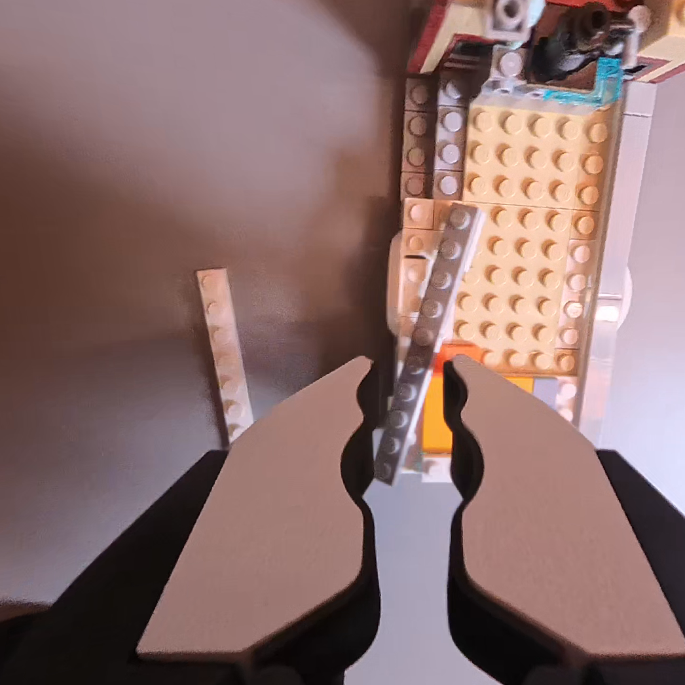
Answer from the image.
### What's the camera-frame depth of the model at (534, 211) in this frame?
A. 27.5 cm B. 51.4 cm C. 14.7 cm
C.

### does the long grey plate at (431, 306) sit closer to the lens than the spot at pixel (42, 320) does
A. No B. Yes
B.

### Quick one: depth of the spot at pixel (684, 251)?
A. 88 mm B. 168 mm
B.

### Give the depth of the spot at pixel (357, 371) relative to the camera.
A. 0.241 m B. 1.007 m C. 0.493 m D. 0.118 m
D.

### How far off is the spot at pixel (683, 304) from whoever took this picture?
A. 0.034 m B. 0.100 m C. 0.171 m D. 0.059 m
C.

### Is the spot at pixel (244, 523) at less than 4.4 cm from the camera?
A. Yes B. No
B.

